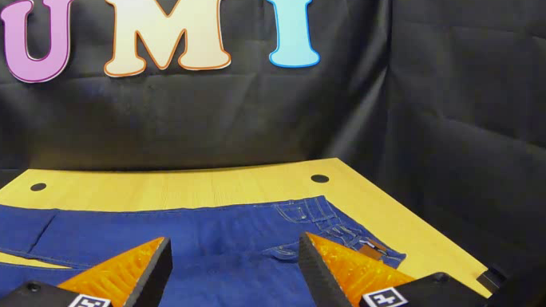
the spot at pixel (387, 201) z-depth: 58.1 centimeters.
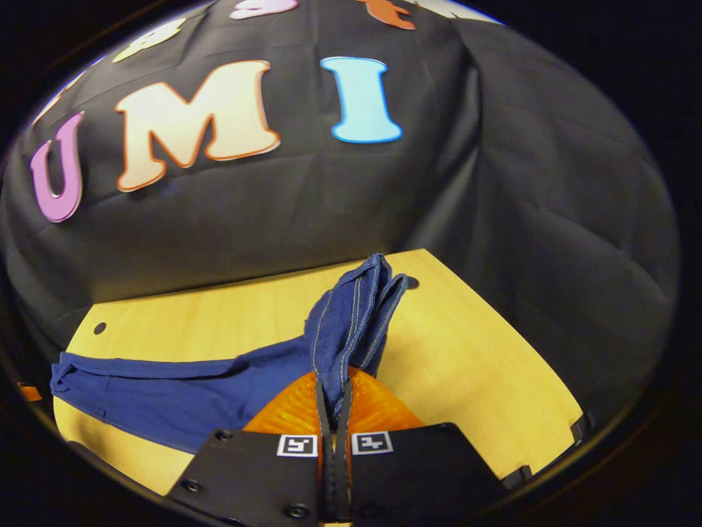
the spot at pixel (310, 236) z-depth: 50.8 centimeters.
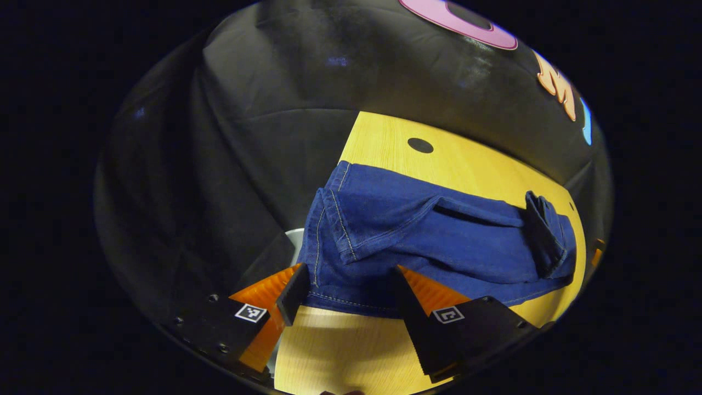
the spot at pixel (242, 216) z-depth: 50.6 centimeters.
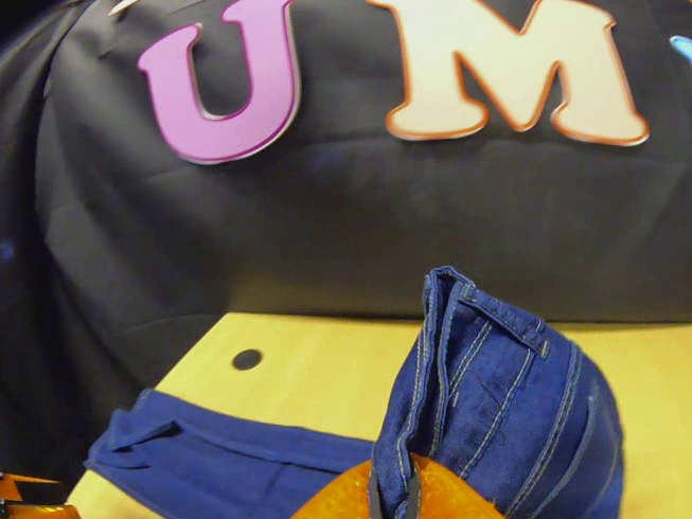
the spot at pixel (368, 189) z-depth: 44.8 centimeters.
